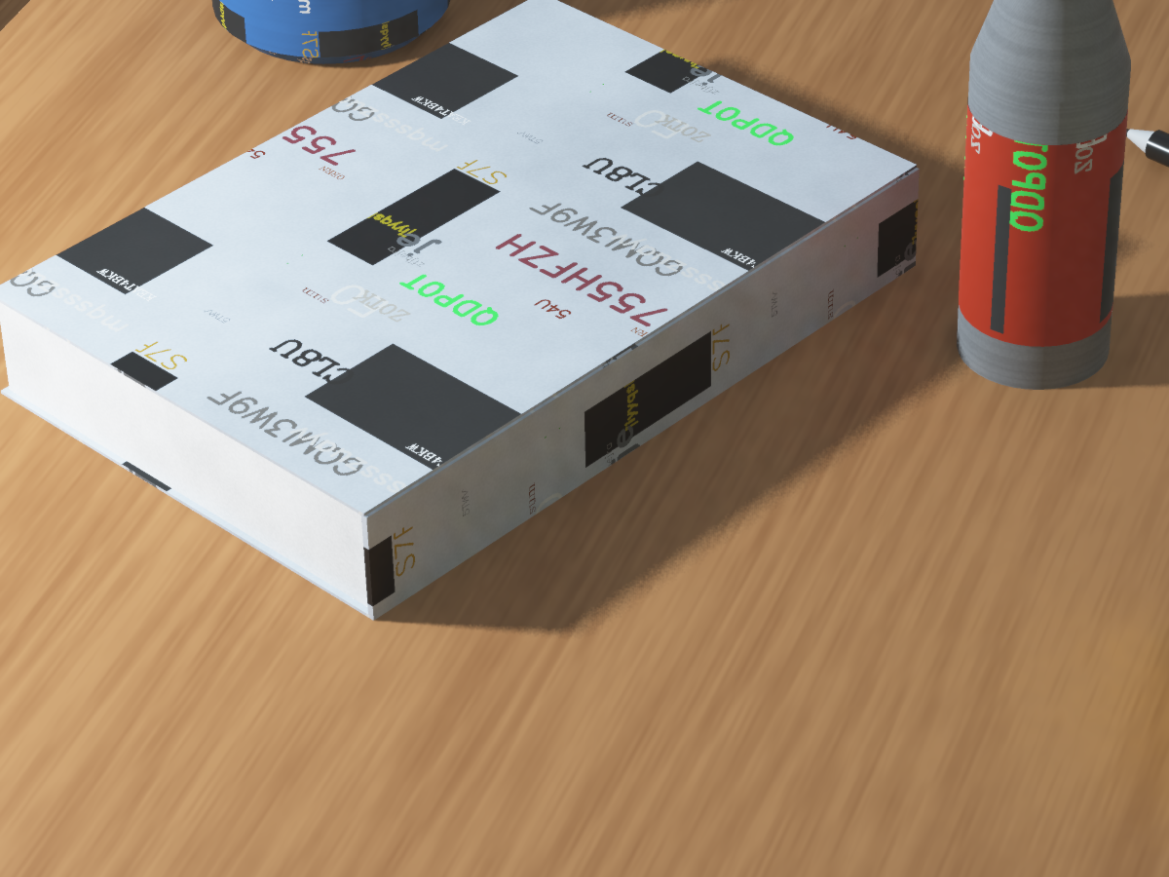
The book at pixel (454, 295) appears at a camera distance of 104.1 cm.
Between the book at pixel (454, 295) and the spot at pixel (259, 303), the distance is 5.4 cm.
From where the picture was taken, the spot at pixel (259, 303) is about 104.0 cm away.
Straight-line distance, the spot at pixel (340, 18) to the spot at pixel (325, 229): 14.7 cm.
The spot at pixel (548, 559) and the spot at pixel (592, 280) are 9.0 cm apart.
